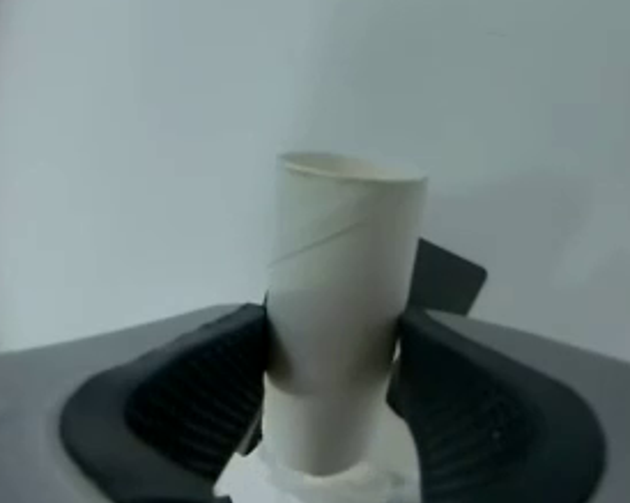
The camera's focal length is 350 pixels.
deeper of the spot at (325, 10) and the bare cardboard tube near (341, 267) = spot at (325, 10)
the spot at (196, 194) camera depth (centimetres) = 33.2
the spot at (589, 203) depth (from camera) (centimetres) = 18.0
distance camera to the spot at (118, 315) (centimetres) = 47.8
the spot at (129, 5) depth (centimetres) = 32.5
the spot at (318, 26) camera range (centimetres) = 22.2
